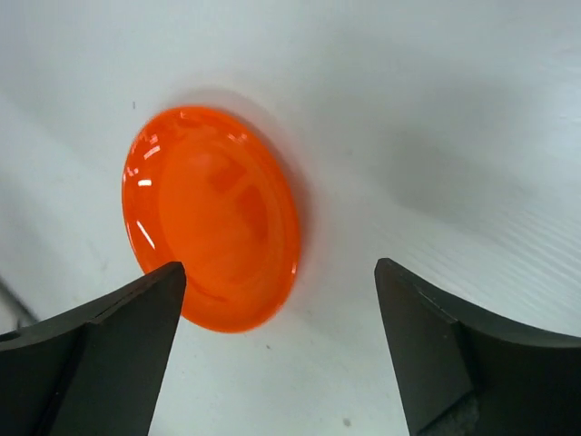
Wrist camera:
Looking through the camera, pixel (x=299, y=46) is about 0.189 m away.
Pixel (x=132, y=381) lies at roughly 0.101 m from the camera.
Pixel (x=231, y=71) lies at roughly 0.214 m from the camera.
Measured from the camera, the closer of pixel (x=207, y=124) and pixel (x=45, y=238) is pixel (x=207, y=124).
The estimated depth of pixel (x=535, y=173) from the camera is 0.152 m.
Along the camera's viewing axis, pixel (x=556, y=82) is 0.141 m out.
